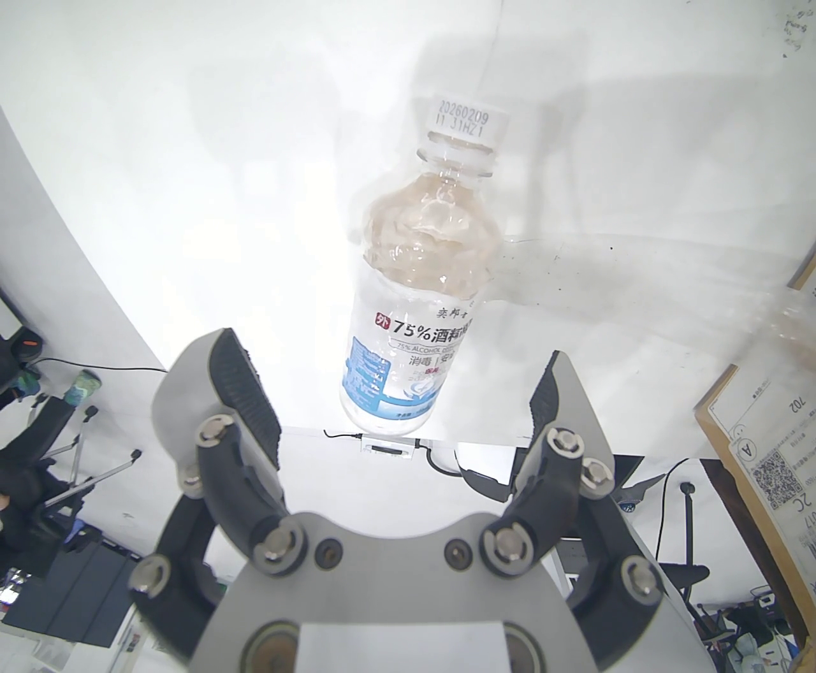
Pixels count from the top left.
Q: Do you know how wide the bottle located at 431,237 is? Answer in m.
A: My estimate is 0.058 m.
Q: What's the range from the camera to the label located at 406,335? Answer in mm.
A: 141 mm.
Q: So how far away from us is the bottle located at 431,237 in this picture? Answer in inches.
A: It's 4.9 in away.
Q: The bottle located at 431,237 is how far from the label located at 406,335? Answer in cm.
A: Just about 4.4 cm.
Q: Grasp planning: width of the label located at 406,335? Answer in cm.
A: Approximately 5.4 cm.
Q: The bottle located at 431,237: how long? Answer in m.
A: Roughly 0.166 m at its longest.
